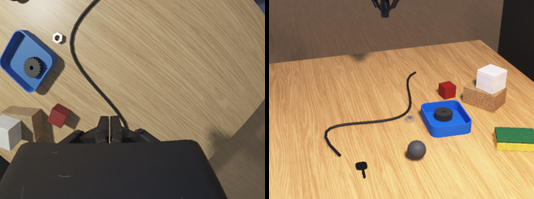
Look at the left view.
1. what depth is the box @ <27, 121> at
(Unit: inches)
13.2 in.
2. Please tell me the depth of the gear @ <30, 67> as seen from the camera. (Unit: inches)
13.0 in.
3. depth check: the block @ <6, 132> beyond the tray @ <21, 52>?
No.
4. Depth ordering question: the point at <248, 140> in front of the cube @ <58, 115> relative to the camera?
No.
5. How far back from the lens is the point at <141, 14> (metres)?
0.317 m.
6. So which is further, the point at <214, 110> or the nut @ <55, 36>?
The point at <214, 110>.
